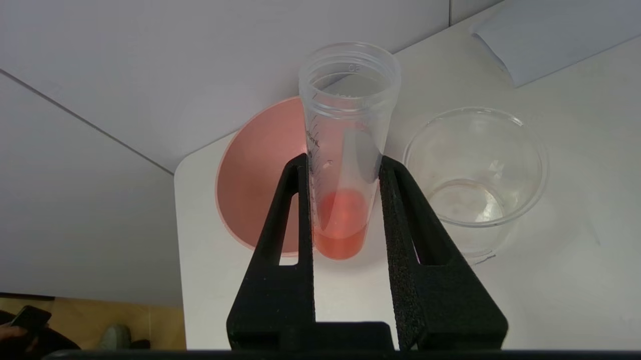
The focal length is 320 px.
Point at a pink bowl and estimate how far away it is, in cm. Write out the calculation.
Pixel: (268, 141)
Edge pixels: (226, 225), (293, 97)
Size in the image = √((293 - 226)² + (225 - 97)²) = 144 px
True size ≈ 13.3 cm
Distance = focal length · true size / size in the image = 320 · 13.3 / 144 = 29.6 cm
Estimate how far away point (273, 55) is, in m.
0.34
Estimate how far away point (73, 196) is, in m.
0.42
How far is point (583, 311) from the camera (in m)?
0.23
